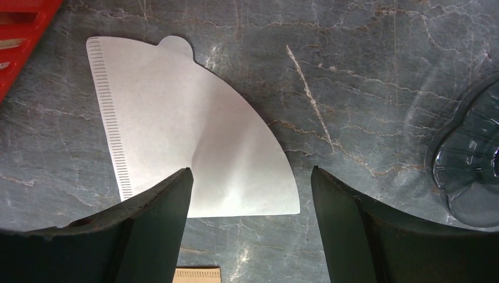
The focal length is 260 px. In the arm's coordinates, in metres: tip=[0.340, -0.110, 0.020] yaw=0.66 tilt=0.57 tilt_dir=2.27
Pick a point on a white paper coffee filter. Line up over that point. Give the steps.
White paper coffee filter: at (189, 124)
Going straight down, the gripper lands at: (251, 167)
Offset right in the image: about -0.036 m
Offset up in the image: about 0.028 m
Image right, in the arm's axes = (cos(yaw), sin(yaw)) = (cos(0.66), sin(0.66)) = (0.790, 0.613)
Image up, in the arm's axes = (-sin(yaw), cos(yaw)) = (-0.613, 0.790)
Move = offset right * image right + offset up * image up = -0.036 * (0.790, 0.613) + 0.028 * (-0.613, 0.790) = (-0.046, 0.000) m
New position = tip + move = (0.340, -0.110) + (-0.046, 0.000) = (0.294, -0.110) m
Length of the move = sqrt((-0.046)^2 + 0.000^2) = 0.046 m
Lined up before the move (within 0.02 m)? 0.046 >= 0.02, so no
